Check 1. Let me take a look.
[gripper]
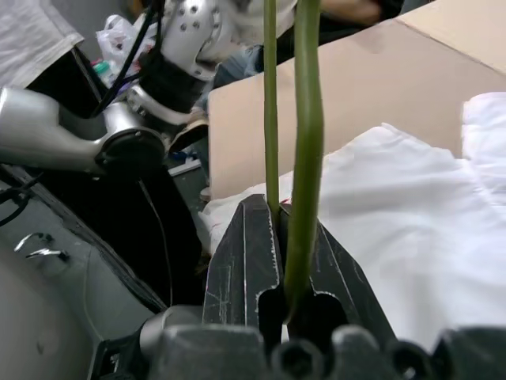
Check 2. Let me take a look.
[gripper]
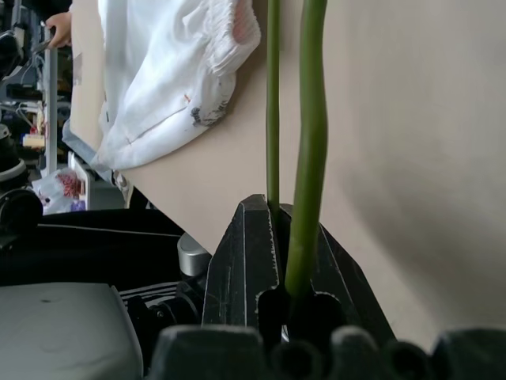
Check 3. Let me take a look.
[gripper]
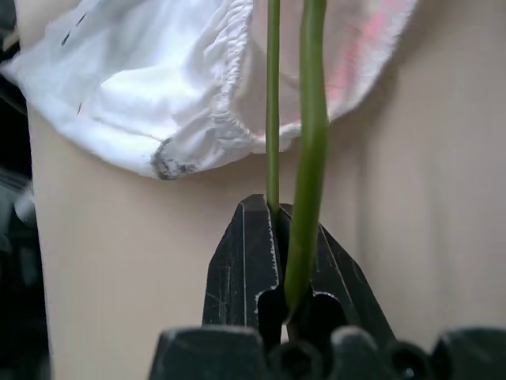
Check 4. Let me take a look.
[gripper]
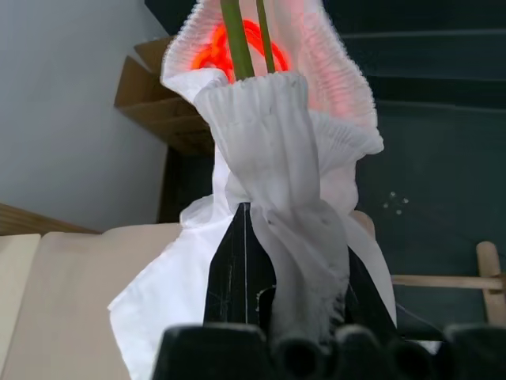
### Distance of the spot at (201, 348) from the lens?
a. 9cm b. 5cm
b.

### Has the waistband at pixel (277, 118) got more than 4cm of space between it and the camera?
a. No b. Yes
b.

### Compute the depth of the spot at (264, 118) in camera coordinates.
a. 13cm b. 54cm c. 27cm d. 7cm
d.

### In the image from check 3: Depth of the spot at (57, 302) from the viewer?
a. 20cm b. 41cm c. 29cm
a.

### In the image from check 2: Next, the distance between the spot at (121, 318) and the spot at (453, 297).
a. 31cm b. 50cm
a.

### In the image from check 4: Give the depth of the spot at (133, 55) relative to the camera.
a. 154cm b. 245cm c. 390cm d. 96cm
d.

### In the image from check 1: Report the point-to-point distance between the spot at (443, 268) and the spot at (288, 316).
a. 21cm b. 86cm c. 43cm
a.

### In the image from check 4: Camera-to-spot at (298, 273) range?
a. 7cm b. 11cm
a.

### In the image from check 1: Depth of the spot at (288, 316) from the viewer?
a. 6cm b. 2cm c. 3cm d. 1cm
a.

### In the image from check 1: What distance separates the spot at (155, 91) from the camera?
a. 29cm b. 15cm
a.

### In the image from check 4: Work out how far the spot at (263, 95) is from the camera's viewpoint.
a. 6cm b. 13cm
a.

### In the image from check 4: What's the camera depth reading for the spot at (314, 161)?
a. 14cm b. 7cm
b.

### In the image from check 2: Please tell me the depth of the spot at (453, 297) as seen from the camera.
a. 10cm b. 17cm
a.

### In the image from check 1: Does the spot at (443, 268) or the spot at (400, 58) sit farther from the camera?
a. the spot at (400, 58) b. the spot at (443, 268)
a.

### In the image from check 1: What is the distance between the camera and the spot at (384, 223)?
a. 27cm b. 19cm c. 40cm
a.

